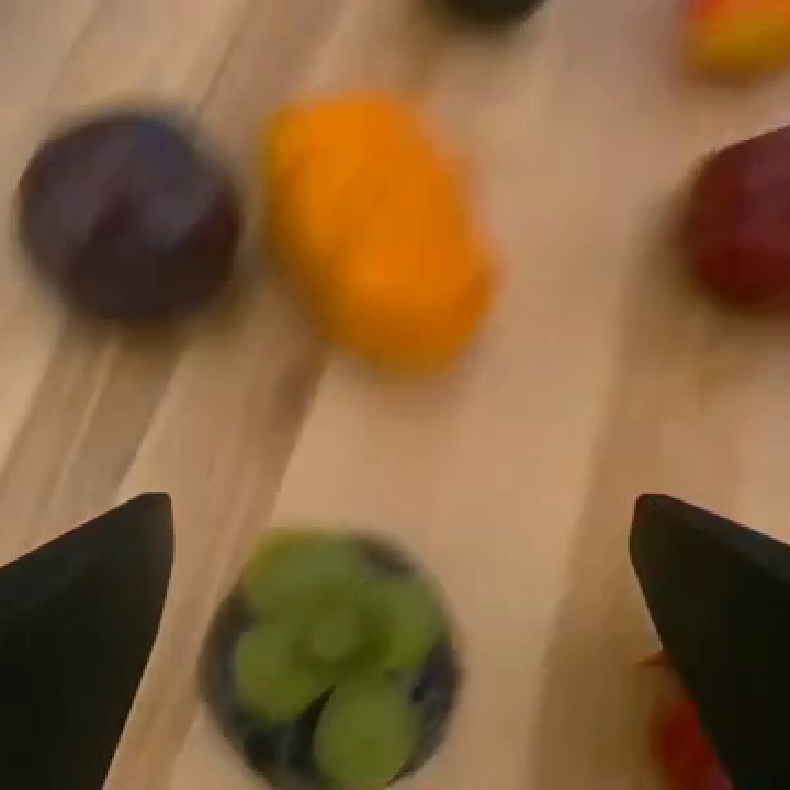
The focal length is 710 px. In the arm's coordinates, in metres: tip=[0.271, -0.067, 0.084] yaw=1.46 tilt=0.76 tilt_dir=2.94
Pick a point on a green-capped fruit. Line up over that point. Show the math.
Green-capped fruit: at (330, 659)
Where the gripper would land: (384, 573)
Error right in the picture ≈ -0.011 m
Error up in the picture ≈ -0.017 m
Picture right, in the arm's axes = (cos(yaw), sin(yaw)) = (cos(1.46), sin(1.46)) = (0.111, 0.994)
Picture up, in the arm's axes = (-sin(yaw), cos(yaw)) = (-0.994, 0.111)
Move = error right · picture right + error up · picture up = -0.011 · (0.111, 0.994) + (-0.017) · (-0.994, 0.111) = (0.016, -0.013) m
Goal = tip + move = (0.271, -0.067) + (0.016, -0.013) = (0.287, -0.080) m
Length of the move = √(0.016² + (-0.013)²) = 0.021 m
Lined up to begin with (within 0.02 m)? 0.021 ≥ 0.02, so no
